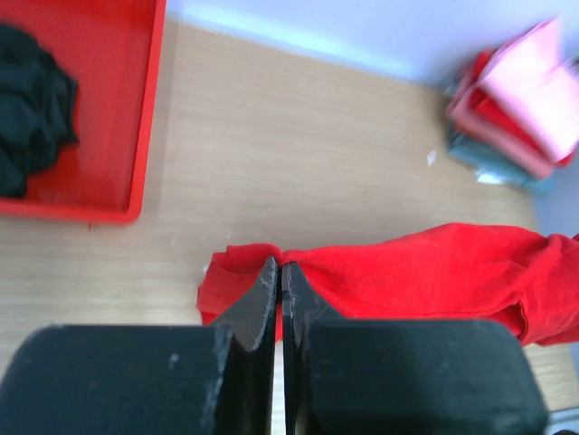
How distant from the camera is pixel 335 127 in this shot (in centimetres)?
68.2

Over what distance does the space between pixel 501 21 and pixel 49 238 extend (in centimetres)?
85.7

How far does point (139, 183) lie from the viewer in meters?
0.440

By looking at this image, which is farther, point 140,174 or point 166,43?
point 166,43

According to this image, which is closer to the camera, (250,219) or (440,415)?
(440,415)

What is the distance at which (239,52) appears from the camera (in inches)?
25.54

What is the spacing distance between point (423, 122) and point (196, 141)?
505mm

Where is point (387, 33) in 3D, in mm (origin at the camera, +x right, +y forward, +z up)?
(193, 700, 368)

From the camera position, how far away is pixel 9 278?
41.8 centimetres

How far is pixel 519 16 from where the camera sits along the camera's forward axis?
0.674 meters

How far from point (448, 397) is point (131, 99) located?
1.970 ft

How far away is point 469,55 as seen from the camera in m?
0.766

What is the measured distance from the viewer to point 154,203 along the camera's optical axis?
0.509 metres

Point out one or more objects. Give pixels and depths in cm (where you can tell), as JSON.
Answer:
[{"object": "black t-shirt", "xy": [31, 101], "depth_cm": 42.9}, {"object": "red plastic tray", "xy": [136, 136]}]

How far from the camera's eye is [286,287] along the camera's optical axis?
107mm

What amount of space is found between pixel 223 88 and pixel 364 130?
0.285 metres

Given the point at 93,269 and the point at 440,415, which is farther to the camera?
the point at 93,269

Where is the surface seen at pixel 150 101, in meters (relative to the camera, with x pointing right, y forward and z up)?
(-0.188, 0.475, 0.158)
